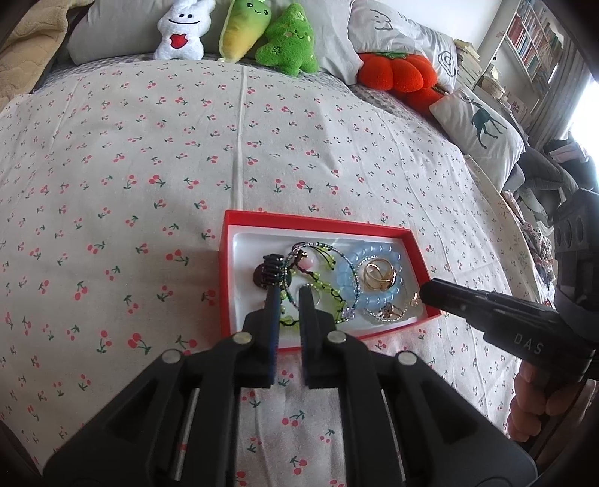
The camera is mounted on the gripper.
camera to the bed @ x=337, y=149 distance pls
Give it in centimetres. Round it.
about 31 centimetres
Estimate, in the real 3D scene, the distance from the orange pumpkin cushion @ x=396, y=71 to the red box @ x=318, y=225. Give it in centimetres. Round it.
about 74 centimetres
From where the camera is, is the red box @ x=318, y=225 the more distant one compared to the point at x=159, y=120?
no
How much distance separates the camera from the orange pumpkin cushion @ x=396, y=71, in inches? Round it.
about 22 inches
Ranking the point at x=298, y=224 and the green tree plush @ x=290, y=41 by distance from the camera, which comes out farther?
the green tree plush @ x=290, y=41
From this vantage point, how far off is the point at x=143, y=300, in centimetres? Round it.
about 14 centimetres
